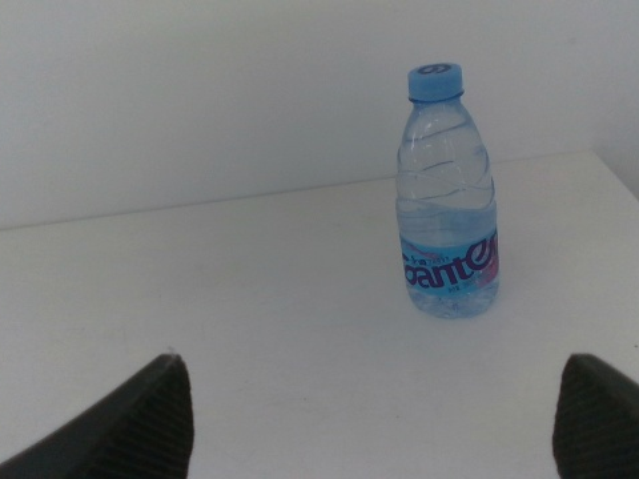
### the bottle at pixel (443, 180), width
(Unit: centimetres) A rough figure will do. Format: JSON
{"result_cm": 6}

